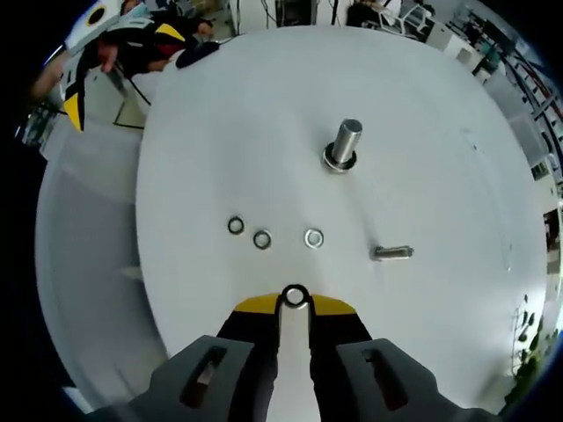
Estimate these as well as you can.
Q1. I want to know how far pixel (352,271) is from the camera.
A1. 169 millimeters

Q2. I want to know how far the small washer at (295,296) is from the camera.
A2. 123 millimeters

Q3. I want to know how far pixel (192,149) is from the camera.
A3. 208 millimeters

Q4. I want to know how far pixel (208,147) is from the camera.
A4. 208 millimeters

Q5. I want to know how far pixel (195,145) is from the camera.
A5. 210 millimeters

Q6. I want to know how far the large bolt at (343,143) is from the camera.
A6. 148 millimeters

